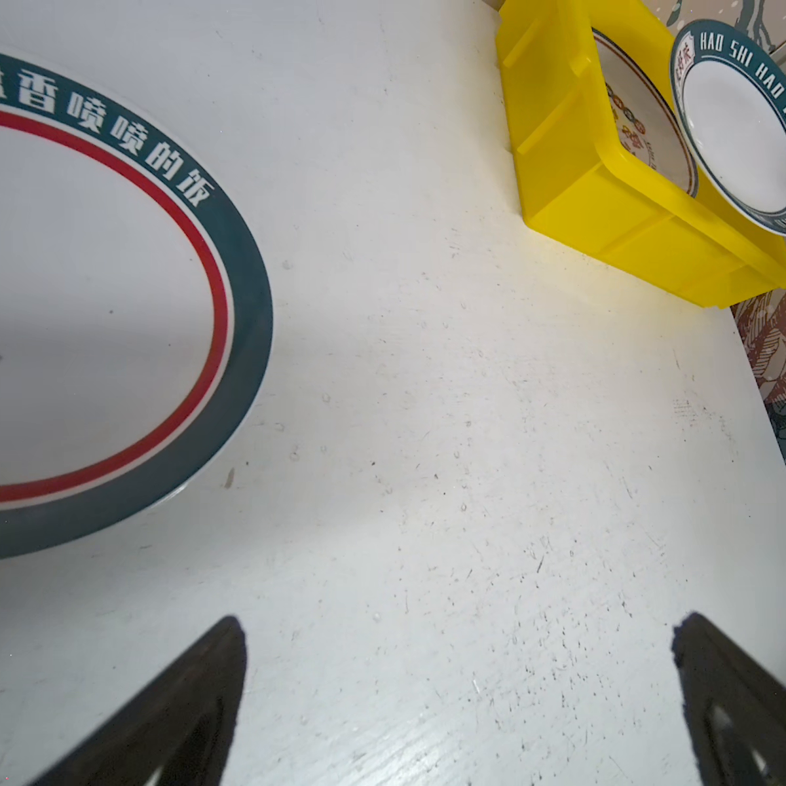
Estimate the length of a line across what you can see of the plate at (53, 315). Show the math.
True size ~ 17.4 cm
Edge pixels: (52, 70), (52, 545)
Size in pixels = 545 - 70 = 475 px
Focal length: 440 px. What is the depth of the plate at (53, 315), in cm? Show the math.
Depth = focal length * true size / size in pixels = 440 * 17.4 / 475 = 16.1 cm
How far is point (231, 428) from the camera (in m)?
0.181
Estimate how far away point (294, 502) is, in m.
0.202
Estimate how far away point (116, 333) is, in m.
0.179
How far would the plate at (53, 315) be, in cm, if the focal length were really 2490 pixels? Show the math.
Depth = focal length * true size / size in pixels = 2490 * 17.4 / 475 = 91.2 cm
